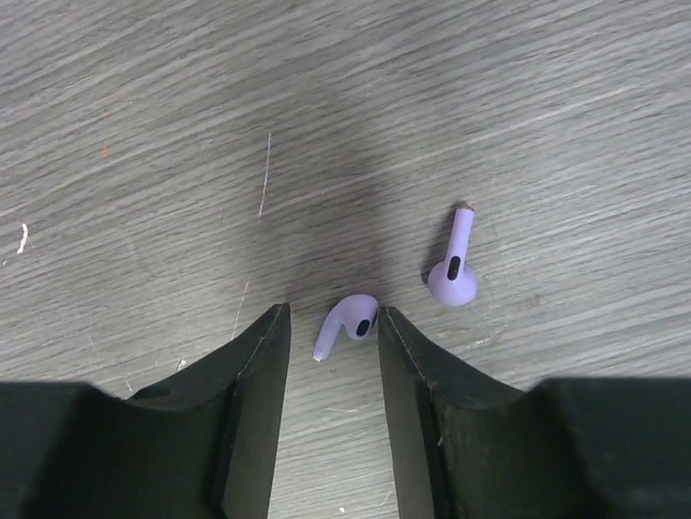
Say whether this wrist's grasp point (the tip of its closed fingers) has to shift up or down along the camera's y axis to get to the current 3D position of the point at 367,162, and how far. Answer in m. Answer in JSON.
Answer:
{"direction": "up", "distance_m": 0.051}

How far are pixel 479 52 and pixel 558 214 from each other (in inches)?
2.27

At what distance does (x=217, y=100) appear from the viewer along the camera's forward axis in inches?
5.21

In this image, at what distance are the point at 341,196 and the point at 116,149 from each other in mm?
76

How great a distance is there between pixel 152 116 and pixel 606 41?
13.9 cm

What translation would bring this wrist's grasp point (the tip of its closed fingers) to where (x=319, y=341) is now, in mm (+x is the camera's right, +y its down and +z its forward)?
(-5, 11, 8)

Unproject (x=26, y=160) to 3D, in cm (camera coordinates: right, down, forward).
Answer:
(-10.6, -3.5, 14.1)

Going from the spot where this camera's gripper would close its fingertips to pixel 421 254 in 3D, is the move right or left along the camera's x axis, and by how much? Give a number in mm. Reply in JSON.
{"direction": "right", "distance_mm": 30}

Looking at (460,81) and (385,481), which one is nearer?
(460,81)

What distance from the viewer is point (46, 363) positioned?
0.17 meters

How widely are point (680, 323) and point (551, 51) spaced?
10.7 cm

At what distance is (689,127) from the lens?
0.13 meters

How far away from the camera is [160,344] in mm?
163

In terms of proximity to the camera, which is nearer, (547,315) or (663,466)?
(663,466)

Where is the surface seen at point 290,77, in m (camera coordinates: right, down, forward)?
(-0.015, -0.057, 0.129)

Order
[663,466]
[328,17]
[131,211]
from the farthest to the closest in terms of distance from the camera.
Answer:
1. [131,211]
2. [328,17]
3. [663,466]

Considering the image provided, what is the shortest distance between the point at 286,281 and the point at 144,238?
5.2 centimetres

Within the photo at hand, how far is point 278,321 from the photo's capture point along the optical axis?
0.12m

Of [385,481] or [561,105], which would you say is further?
[385,481]

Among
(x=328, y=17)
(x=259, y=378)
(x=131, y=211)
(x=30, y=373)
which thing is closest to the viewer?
(x=259, y=378)

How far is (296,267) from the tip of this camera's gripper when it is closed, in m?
0.02

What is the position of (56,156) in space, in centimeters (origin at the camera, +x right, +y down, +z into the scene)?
(-9.5, -3.6, 14.0)

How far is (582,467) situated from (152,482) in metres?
0.04

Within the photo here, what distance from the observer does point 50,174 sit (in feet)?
0.47

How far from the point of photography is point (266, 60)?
0.13 metres

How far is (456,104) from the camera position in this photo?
13.0cm

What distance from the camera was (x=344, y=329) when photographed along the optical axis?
0.513 ft
